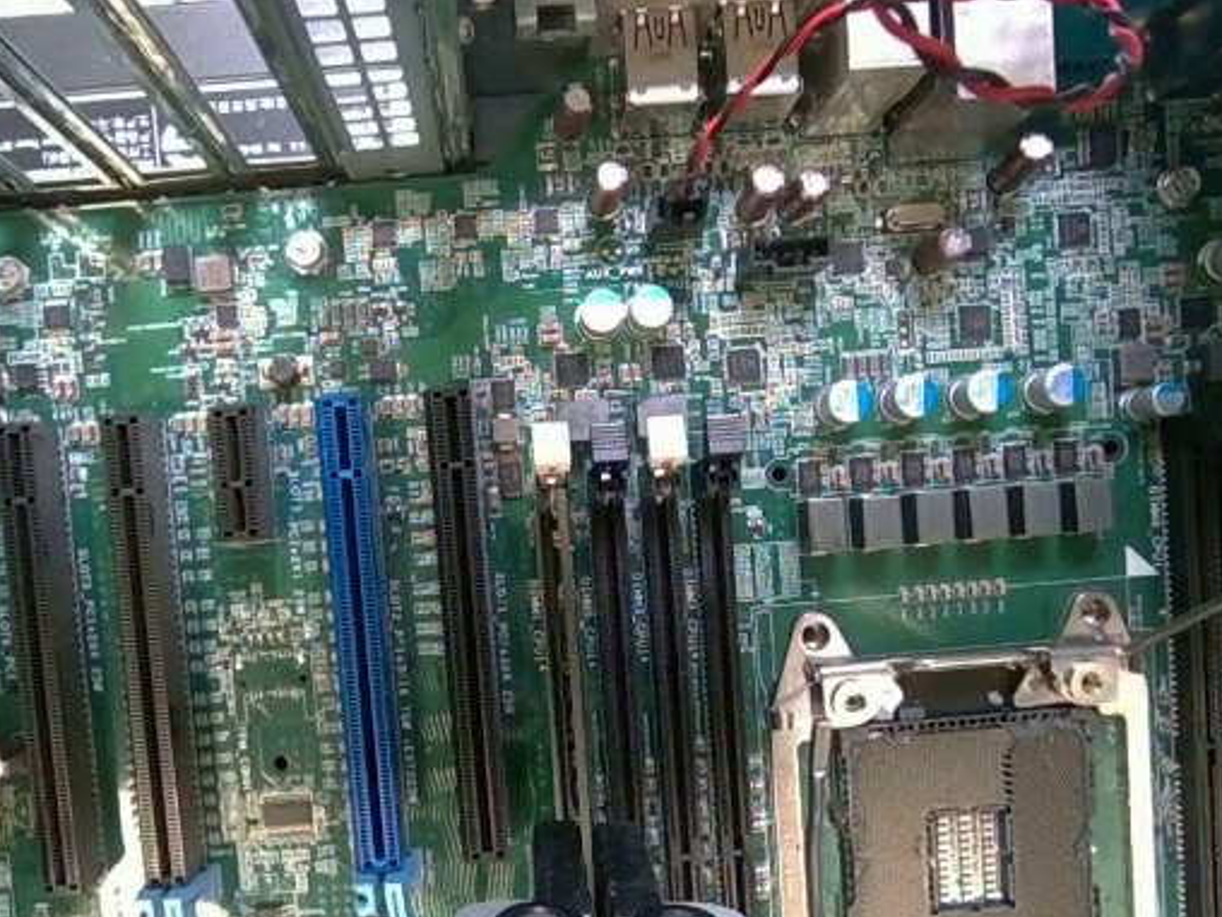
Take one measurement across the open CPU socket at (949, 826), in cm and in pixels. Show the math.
Actual size ≈ 7.9 cm
Opposite edges: (775, 840), (1156, 811)
Apparent size = √((1156 − 775)² + (840 − 811)²) = 382 px
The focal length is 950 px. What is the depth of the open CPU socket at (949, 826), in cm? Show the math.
Distance from the camera = focal length × actual size / apparent size = 950 × 7.9 / 382 = 19.6 cm
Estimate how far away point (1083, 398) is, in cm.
18.7
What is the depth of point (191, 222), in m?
0.185
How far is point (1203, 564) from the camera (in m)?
0.187
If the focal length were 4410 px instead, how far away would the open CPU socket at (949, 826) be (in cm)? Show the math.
Distance from the camera = focal length × actual size / apparent size = 4410 × 7.9 / 382 = 91.2 cm
